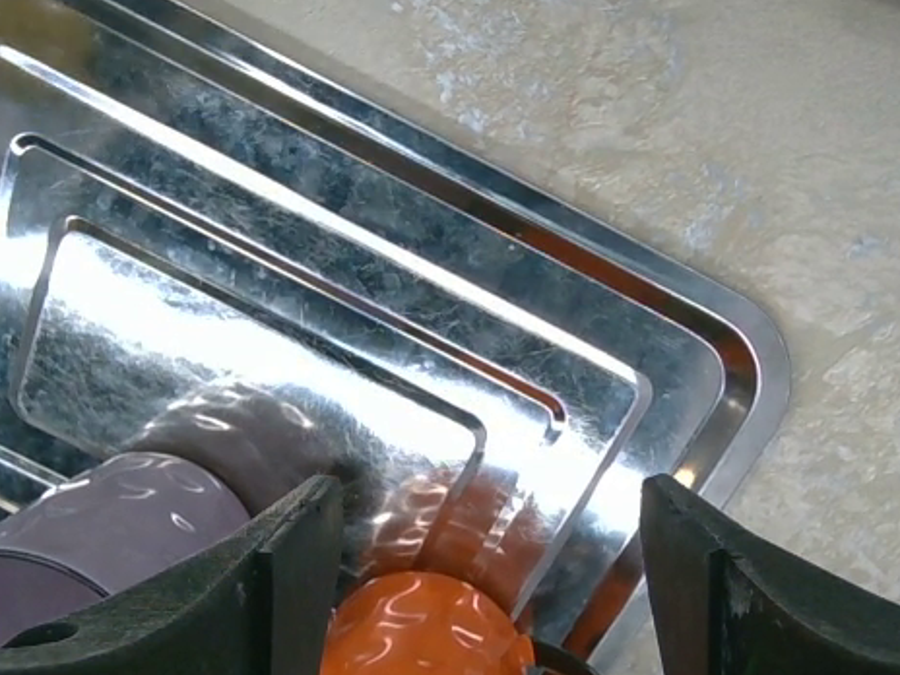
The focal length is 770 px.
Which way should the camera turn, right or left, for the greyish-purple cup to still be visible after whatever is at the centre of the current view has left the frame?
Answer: left
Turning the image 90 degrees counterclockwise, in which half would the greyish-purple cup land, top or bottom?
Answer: bottom
